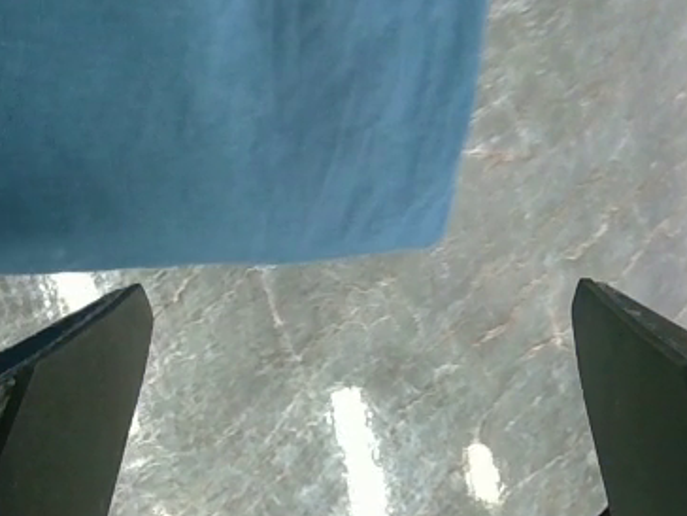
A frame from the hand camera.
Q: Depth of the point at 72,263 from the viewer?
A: 16.8 centimeters
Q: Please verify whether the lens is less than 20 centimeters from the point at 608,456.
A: yep
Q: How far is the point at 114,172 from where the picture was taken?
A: 16.6 centimeters
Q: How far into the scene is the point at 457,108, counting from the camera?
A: 24.1 centimeters
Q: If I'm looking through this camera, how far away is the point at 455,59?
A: 23.1 centimeters
